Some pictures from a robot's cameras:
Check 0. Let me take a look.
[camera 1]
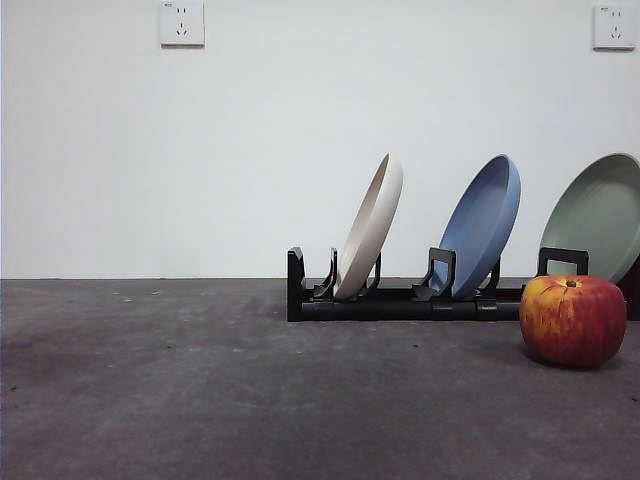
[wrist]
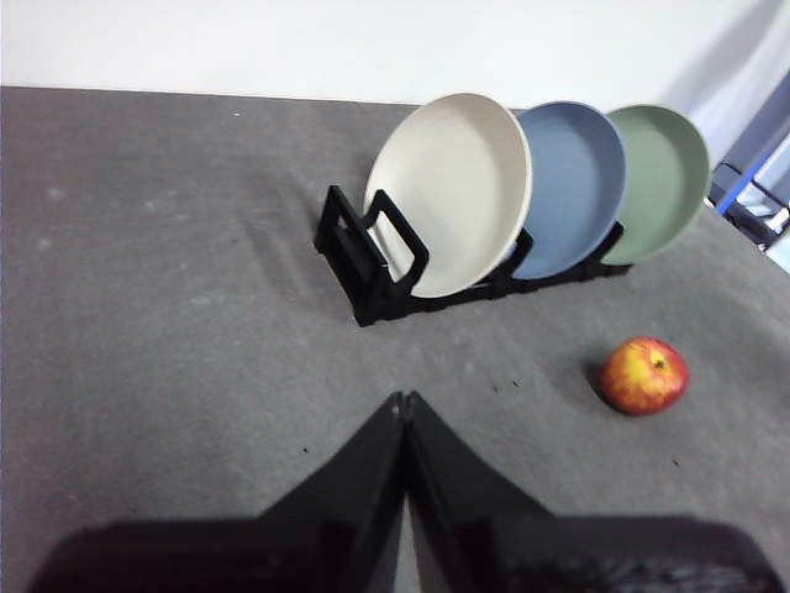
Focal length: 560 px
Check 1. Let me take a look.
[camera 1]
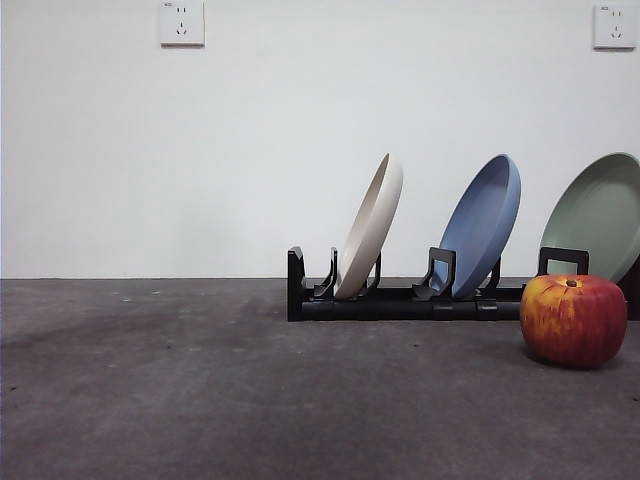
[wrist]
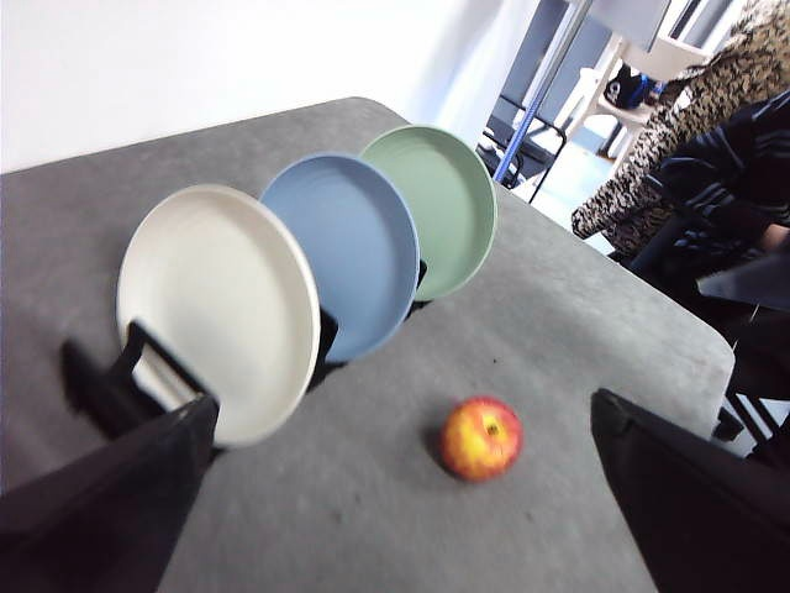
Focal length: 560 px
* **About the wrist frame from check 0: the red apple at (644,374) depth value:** 0.519 m
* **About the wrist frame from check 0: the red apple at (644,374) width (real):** 0.080 m
